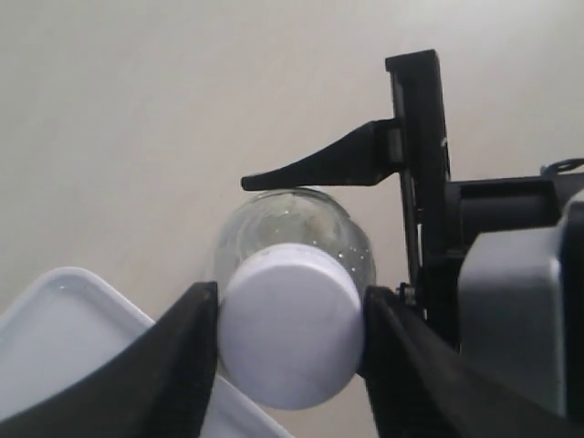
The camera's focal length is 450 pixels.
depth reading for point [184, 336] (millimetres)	85
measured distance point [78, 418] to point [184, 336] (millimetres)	26
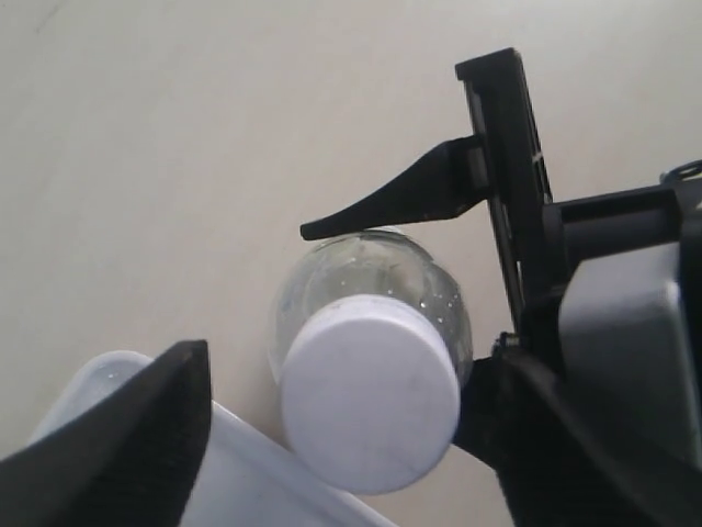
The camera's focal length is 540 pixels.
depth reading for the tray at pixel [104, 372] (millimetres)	332
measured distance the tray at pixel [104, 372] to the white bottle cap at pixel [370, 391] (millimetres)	272
